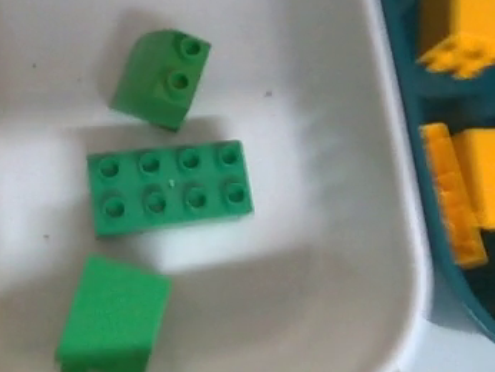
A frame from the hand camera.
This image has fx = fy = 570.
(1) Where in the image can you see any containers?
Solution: [275, 12]
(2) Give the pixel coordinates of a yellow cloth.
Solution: There isn't a yellow cloth in this view.
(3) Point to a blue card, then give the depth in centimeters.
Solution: I can't answer that: there isn't a blue card in the photo.
